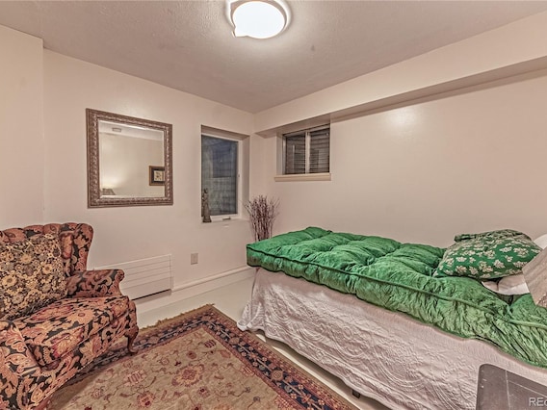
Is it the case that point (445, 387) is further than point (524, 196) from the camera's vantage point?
No

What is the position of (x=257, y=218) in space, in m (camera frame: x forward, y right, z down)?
(3.47, -0.22, 0.20)

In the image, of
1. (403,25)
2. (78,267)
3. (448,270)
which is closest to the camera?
(448,270)

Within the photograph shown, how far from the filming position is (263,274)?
2.07 m

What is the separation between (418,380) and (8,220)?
112 inches

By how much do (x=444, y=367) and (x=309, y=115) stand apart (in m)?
2.45

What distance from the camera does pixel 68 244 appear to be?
1.85 metres

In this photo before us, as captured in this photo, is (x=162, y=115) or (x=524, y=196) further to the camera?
(x=162, y=115)

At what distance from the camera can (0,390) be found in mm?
1142

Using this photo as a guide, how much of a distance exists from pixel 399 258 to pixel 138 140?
262 cm

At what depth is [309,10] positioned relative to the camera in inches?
57.2

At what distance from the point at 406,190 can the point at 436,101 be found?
0.80m

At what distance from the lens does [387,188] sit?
2.34 meters

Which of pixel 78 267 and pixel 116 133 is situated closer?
pixel 78 267

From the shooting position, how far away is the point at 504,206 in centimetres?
173

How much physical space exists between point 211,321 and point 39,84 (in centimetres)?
236

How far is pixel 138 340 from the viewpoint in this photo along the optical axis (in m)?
1.95

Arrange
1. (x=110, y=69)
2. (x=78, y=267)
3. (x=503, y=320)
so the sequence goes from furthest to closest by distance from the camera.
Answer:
(x=110, y=69) → (x=78, y=267) → (x=503, y=320)

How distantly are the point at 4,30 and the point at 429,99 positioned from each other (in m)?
3.28

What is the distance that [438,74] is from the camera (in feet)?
5.88

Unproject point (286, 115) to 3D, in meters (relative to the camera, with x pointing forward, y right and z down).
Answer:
(2.99, 0.17, -1.13)

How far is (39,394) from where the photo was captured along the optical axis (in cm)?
118

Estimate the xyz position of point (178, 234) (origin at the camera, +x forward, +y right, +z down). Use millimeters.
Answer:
(2796, -1086, 340)
